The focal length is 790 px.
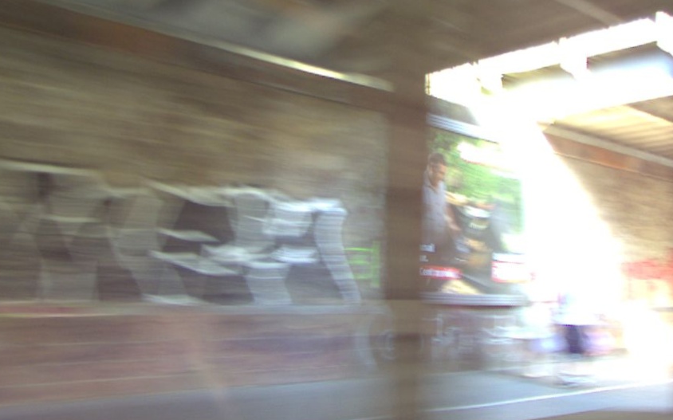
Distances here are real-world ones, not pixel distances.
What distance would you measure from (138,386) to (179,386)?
0.54 m

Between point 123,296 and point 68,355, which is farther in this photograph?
point 123,296

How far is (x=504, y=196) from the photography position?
547 inches

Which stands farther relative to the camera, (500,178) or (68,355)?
(500,178)

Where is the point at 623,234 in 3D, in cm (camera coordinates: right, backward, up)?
(604, -1703, -54)

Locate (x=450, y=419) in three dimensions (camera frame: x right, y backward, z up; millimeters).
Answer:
(1185, -8042, -2084)

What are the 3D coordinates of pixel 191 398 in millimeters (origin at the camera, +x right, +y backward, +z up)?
(-1677, -8946, -2092)

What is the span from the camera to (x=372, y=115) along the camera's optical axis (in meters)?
3.35

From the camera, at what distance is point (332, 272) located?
11.4 meters

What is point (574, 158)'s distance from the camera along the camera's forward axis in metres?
15.8

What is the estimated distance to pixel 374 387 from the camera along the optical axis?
33.6 ft

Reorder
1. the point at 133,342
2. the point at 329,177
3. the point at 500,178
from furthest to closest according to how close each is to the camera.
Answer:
the point at 500,178 > the point at 329,177 > the point at 133,342

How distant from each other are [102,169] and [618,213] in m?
11.7

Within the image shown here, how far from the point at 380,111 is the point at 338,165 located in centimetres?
822

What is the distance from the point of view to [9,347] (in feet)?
26.2

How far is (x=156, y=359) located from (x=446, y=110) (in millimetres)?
6725

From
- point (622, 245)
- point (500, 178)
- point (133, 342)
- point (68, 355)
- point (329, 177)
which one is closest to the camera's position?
point (68, 355)

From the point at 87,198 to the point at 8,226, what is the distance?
972 mm

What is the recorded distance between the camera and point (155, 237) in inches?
372

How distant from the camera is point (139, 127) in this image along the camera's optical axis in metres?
9.42

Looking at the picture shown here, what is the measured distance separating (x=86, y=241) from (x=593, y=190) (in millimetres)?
10937

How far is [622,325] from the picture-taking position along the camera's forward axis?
16554 millimetres

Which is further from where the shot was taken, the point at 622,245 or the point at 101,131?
the point at 622,245
